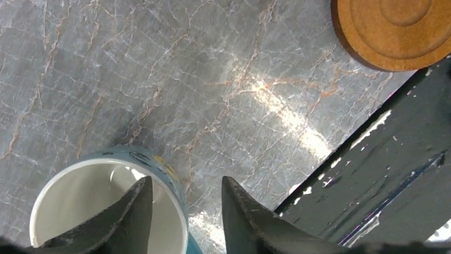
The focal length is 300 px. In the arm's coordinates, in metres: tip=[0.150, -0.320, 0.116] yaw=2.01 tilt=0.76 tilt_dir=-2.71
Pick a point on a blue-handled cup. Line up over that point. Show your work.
Blue-handled cup: at (70, 200)
Going straight down, the gripper lands at: (187, 154)
Offset right in the image ≈ -0.070 m
Offset up in the image ≈ -0.017 m
Image right, in the arm's axes = (cos(yaw), sin(yaw)) = (cos(2.01), sin(2.01)) = (-0.425, 0.905)
Image up, in the arm's axes = (-sin(yaw), cos(yaw)) = (-0.905, -0.425)
Move = offset right * image right + offset up * image up = -0.070 * (-0.425, 0.905) + (-0.017) * (-0.905, -0.425) = (0.045, -0.056) m
Goal = tip + move = (0.150, -0.320) + (0.045, -0.056) = (0.195, -0.376) m
Distance to move = sqrt(0.045^2 + (-0.056)^2) = 0.072 m
Already lined up (within 0.02 m)? 0.072 >= 0.02, so no
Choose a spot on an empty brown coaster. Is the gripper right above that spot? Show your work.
Empty brown coaster: at (406, 17)
Going straight down, the gripper lands at: (187, 154)
Offset right in the image ≈ 0.170 m
Offset up in the image ≈ 0.108 m
Image right, in the arm's axes = (cos(yaw), sin(yaw)) = (cos(2.01), sin(2.01)) = (-0.425, 0.905)
Image up, in the arm's axes = (-sin(yaw), cos(yaw)) = (-0.905, -0.425)
Move = offset right * image right + offset up * image up = 0.170 * (-0.425, 0.905) + 0.108 * (-0.905, -0.425) = (-0.170, 0.108) m
Goal = tip + move = (0.150, -0.320) + (-0.170, 0.108) = (-0.020, -0.212) m
Distance to move = sqrt((-0.170)^2 + 0.108^2) = 0.201 m
Lined up (within 0.02 m)? 0.201 >= 0.02, so no
